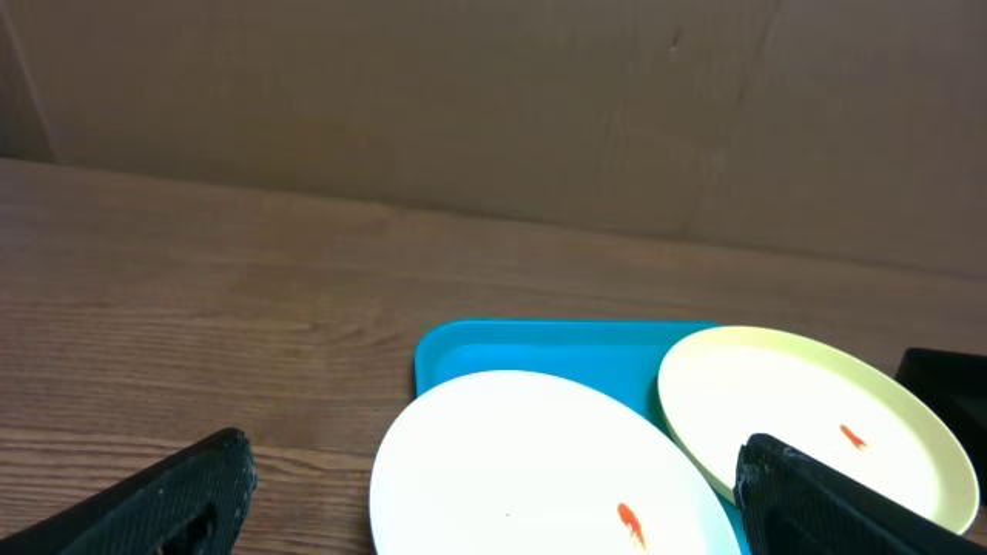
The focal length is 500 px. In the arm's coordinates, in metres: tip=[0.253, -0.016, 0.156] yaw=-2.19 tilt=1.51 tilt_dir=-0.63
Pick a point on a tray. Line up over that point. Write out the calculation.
Tray: pixel (602, 353)
Where the gripper would land: below the image
Gap right in the image ≈ 0.115 m
Gap up in the image ≈ 0.254 m
Image right, in the arm's axes = (cos(yaw), sin(yaw)) = (cos(-2.19), sin(-2.19)) = (-0.580, -0.814)
Image up, in the arm's axes = (-sin(yaw), cos(yaw)) = (0.814, -0.580)
Move = gap right × image right + gap up × image up = 0.115 × (-0.580, -0.814) + 0.254 × (0.814, -0.580) = (0.140, -0.241) m
Goal = tip + move = (0.253, -0.016) + (0.140, -0.241) = (0.393, -0.257) m
Distance to move = √(0.140² + (-0.241)²) = 0.279 m
Lined up to begin with (within 0.02 m)? 0.279 ≥ 0.02, so no
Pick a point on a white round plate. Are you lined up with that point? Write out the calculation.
White round plate: pixel (751, 380)
Where the gripper would land: below the image
Gap right in the image ≈ 0.221 m
Gap up in the image ≈ 0.224 m
Image right, in the arm's axes = (cos(yaw), sin(yaw)) = (cos(-2.19), sin(-2.19)) = (-0.580, -0.814)
Image up, in the arm's axes = (-sin(yaw), cos(yaw)) = (0.814, -0.580)
Move = gap right × image right + gap up × image up = 0.221 × (-0.580, -0.814) + 0.224 × (0.814, -0.580) = (0.054, -0.310) m
Goal = tip + move = (0.253, -0.016) + (0.054, -0.310) = (0.307, -0.326) m
Distance to move = √(0.054² + (-0.310)²) = 0.315 m
Lined up (within 0.02 m)? 0.315 ≥ 0.02, so no
